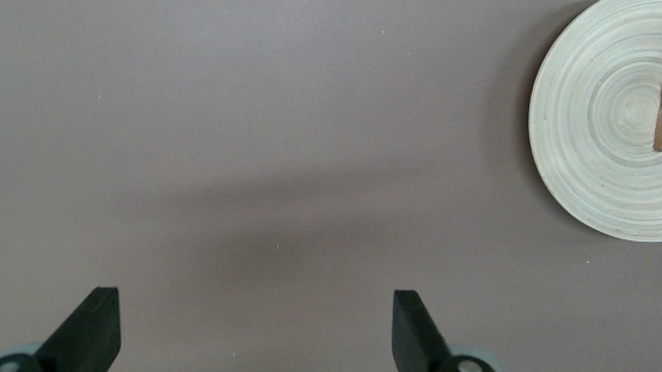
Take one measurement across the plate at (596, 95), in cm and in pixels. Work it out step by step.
Actual size ≈ 26.1 cm
Opposite edges: (598, 2), (598, 230)
Size in pixels = 230 - 2 = 228 px
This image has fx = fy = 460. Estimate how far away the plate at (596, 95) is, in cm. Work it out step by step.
Depth = focal length · actual size / size in pixels = 460 · 26.1 / 228 = 52.7 cm
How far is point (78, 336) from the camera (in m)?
0.121
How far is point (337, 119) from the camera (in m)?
0.552
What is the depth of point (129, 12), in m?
0.537
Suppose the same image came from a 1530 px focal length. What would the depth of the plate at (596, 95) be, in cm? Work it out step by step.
Depth = focal length · actual size / size in pixels = 1530 · 26.1 / 228 = 175.1 cm
